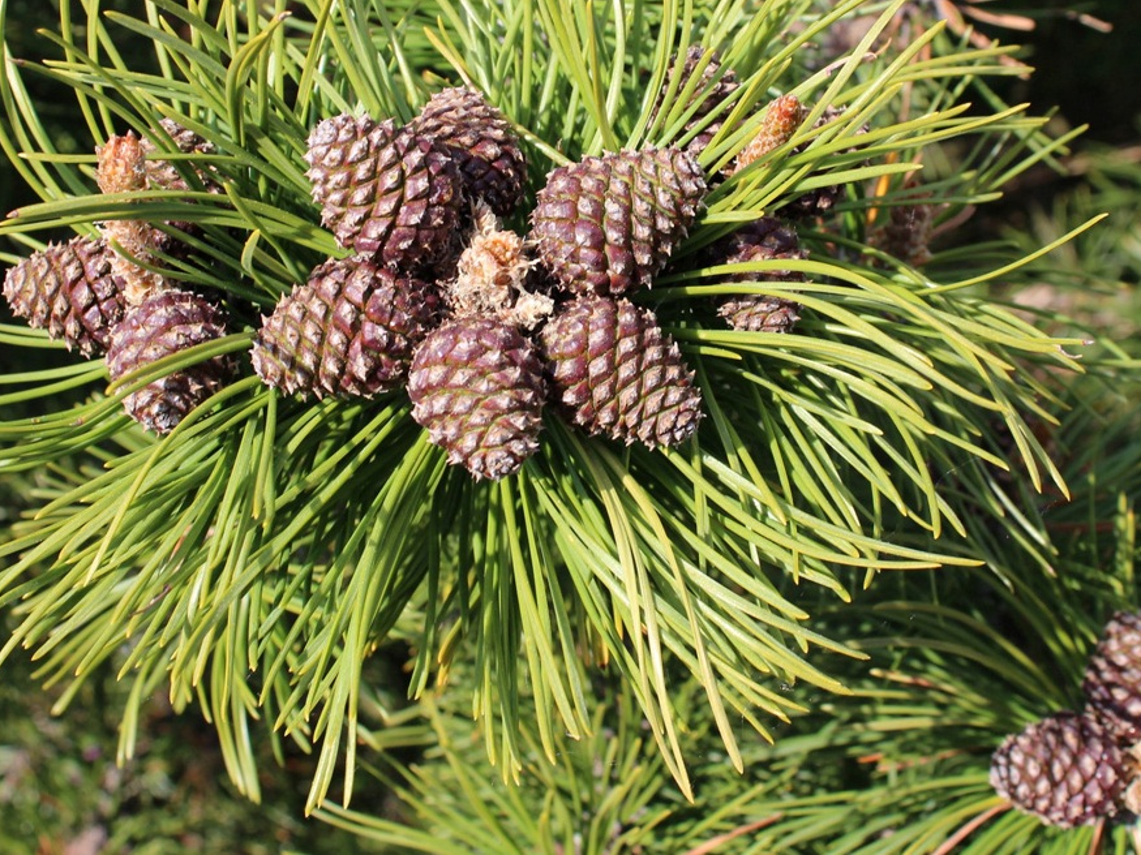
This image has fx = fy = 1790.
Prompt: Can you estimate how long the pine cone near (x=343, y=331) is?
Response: 0.030 m

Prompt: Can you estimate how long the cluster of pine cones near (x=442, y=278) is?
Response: 0.121 m

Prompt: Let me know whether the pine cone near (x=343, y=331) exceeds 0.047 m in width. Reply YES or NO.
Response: NO

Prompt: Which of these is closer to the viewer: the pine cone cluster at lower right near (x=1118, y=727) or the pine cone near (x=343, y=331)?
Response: The pine cone

